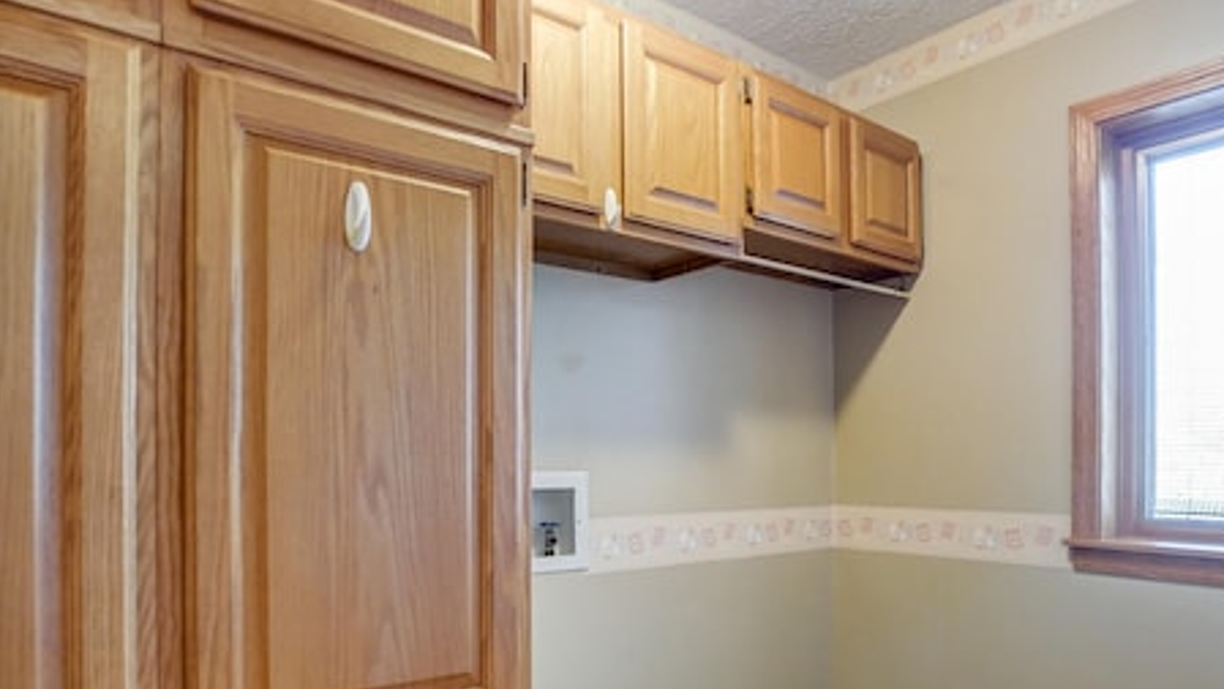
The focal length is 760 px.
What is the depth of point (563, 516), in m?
1.944
